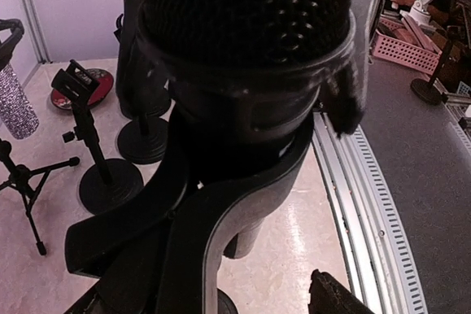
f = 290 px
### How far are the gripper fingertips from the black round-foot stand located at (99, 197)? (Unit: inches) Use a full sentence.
The straight-line distance between the gripper tips and the black round-foot stand located at (99, 197) is 15.2 inches.

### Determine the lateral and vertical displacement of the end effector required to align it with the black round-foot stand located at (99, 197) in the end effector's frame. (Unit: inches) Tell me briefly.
You'd move 7.1 inches to the left and 6.9 inches down.

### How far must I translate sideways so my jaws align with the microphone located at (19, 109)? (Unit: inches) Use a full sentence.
I need to move sideways to line up with the microphone located at (19, 109), and the move is 7.9 inches to the left.

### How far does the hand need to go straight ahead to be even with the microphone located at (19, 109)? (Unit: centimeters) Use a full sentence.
In the pointing direction, the distance still to close between the jaws and the microphone located at (19, 109) is 18.4 centimeters.

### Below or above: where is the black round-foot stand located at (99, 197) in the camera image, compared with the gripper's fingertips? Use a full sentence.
In the camera image, the black round-foot stand located at (99, 197) is above the gripper's fingertips.

